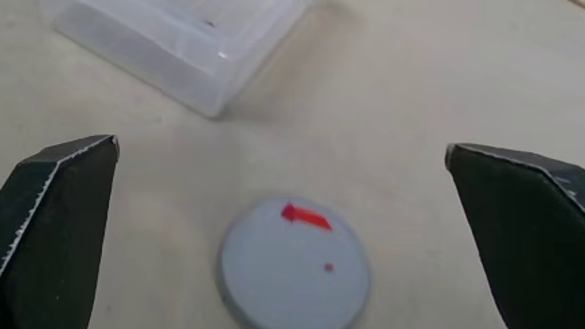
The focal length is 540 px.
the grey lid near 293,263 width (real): 1.8 in
